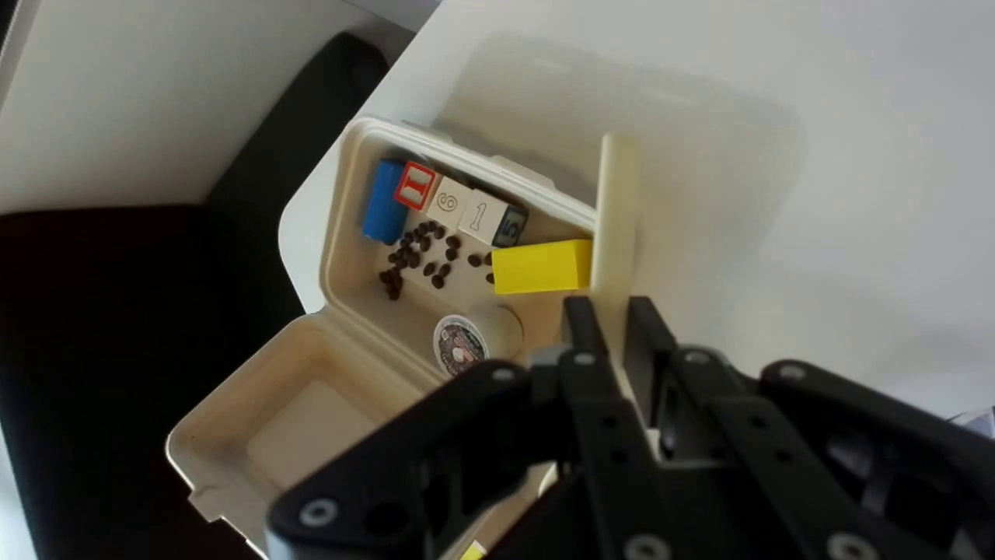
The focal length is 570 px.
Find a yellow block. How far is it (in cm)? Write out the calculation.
Position in the image: (547, 267)
Endpoints: (541, 244), (544, 291)
Apparent size = √((544 - 541)² + (291 - 244)²) = 47 px
Physical size ≈ 2.9 cm
Distance from the camera = focal length · physical size / apparent size = 570 · 2.9 / 47 = 35.2 cm
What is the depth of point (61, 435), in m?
0.852
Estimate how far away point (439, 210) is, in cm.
39.9
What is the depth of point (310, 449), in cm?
42.3
